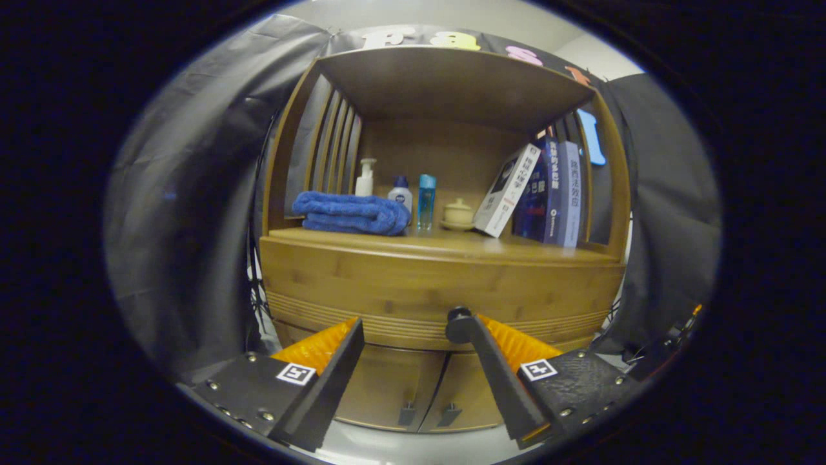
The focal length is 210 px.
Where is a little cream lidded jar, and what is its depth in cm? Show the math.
Position in the image: (459, 212)
Edge pixels: (443, 212), (474, 216)
Apparent span = √((474 − 443)² + (216 − 212)²) = 31 px
Physical span ≈ 7.2 cm
Distance = focal length × physical span / apparent span = 210 × 7.2 / 31 = 48.8 cm
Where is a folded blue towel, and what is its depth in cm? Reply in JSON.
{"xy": [352, 214], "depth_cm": 28.0}
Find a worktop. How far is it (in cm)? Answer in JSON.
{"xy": [444, 247], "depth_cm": 24.3}
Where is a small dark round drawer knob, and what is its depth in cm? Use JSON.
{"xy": [458, 312], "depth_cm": 19.6}
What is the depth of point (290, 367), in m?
0.065
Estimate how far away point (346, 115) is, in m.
0.403
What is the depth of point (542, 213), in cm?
39.4
